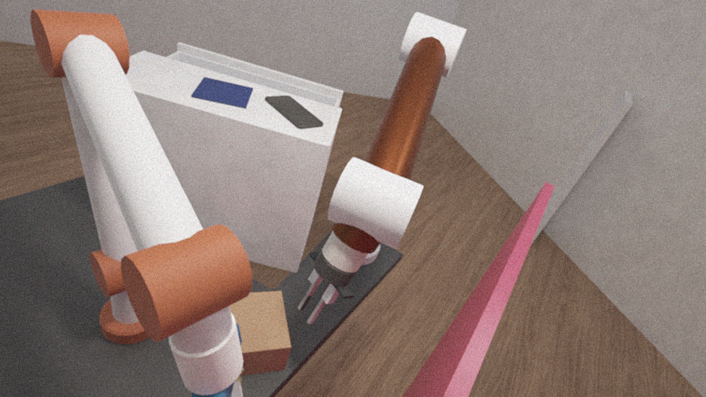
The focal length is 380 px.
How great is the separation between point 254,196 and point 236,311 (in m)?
0.243

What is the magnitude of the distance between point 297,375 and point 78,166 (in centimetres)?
176.8

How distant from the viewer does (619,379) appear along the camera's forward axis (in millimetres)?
2008

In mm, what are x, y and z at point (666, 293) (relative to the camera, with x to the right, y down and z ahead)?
(1843, 557, 2238)

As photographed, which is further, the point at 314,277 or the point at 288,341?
the point at 288,341

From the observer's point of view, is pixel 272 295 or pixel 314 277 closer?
pixel 314 277

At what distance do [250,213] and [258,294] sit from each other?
7.35 inches

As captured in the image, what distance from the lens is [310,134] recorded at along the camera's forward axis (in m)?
0.768

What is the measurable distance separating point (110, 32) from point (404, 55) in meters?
0.572

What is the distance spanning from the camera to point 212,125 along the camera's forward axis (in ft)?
2.444

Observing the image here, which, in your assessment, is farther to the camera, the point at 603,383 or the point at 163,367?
the point at 603,383

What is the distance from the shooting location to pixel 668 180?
2.250 meters

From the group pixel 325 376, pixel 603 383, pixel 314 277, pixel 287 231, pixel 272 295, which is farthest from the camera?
pixel 603 383

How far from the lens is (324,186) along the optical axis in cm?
129.2

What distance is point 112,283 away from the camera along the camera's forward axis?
23.83 inches

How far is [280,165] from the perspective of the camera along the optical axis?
0.782 metres

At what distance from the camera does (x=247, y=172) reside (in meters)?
0.799

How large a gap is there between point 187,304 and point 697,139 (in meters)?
2.772

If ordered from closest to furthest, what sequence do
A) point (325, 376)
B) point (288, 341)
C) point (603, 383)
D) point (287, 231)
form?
point (288, 341)
point (287, 231)
point (325, 376)
point (603, 383)

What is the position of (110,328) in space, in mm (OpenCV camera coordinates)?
(-435, 234, 684)

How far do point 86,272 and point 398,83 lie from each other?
75.4 cm

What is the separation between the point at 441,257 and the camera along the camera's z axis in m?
2.426

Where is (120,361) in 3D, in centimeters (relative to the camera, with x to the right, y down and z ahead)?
(-41.3, 29.0, 67.7)
